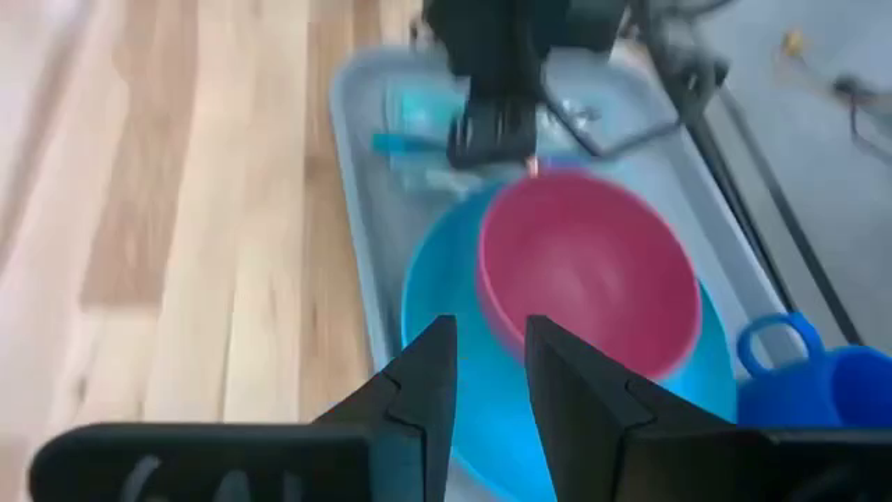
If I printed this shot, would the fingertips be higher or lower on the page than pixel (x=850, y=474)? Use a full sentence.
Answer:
The fingertips are higher in the shot.
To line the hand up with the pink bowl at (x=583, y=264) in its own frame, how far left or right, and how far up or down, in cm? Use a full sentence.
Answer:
The in-plane displacement from the gripper axis to the pink bowl at (x=583, y=264) amounts to 9.3 centimeters to the right and 7.4 centimeters down.
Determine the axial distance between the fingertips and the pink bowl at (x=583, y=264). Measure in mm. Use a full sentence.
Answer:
The approach-axis offset between the TCP and the pink bowl at (x=583, y=264) is 229 millimeters.
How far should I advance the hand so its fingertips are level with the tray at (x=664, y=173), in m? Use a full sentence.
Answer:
In the pointing direction, the distance still to close between the jaws and the tray at (x=664, y=173) is 0.377 meters.
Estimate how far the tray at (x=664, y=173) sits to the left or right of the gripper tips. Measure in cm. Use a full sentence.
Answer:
The side offset from the fingertips to the tray at (x=664, y=173) works out to 21.4 centimeters to the right.
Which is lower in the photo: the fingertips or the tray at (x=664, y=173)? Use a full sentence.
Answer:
The fingertips are lower in the photo.
